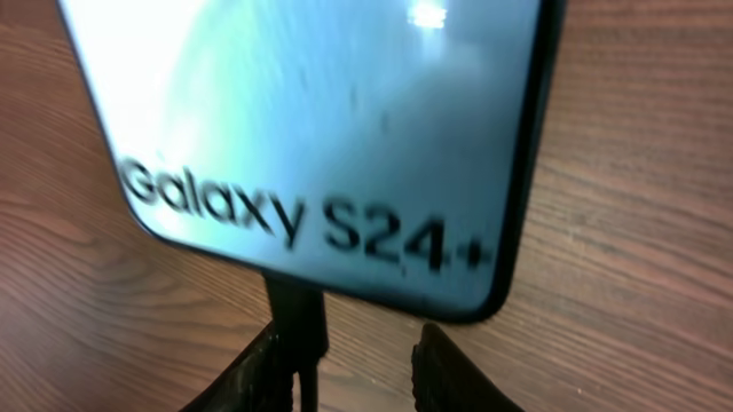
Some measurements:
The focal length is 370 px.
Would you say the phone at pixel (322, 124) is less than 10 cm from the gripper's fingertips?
yes
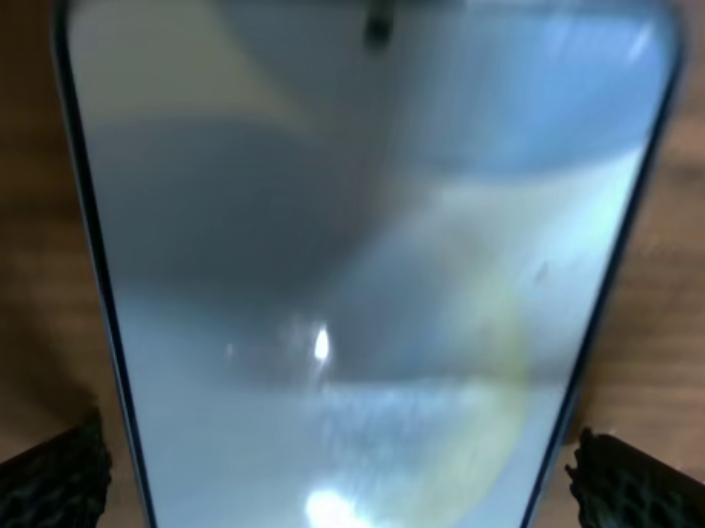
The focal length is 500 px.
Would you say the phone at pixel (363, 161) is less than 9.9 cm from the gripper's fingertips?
yes
